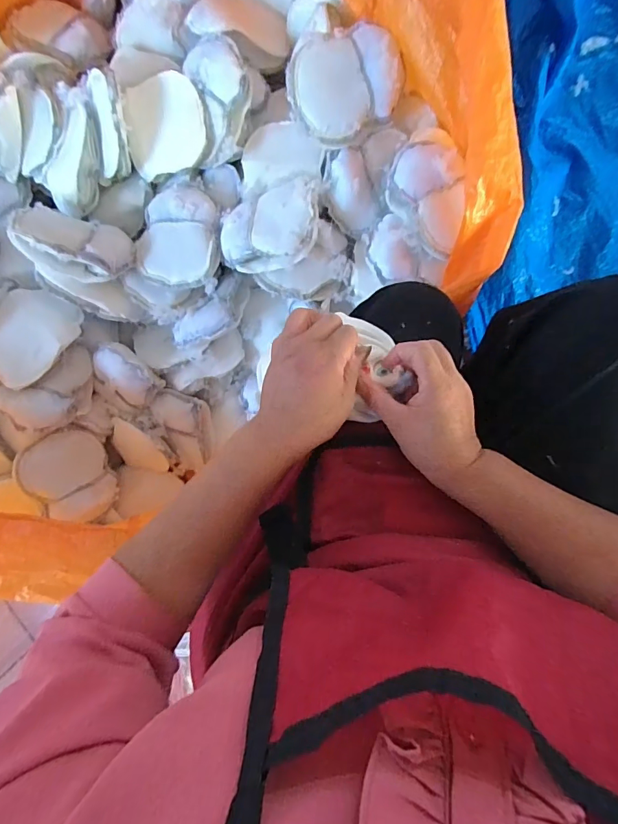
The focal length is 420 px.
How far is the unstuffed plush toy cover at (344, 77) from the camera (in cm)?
64.6
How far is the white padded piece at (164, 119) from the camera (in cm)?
71.0
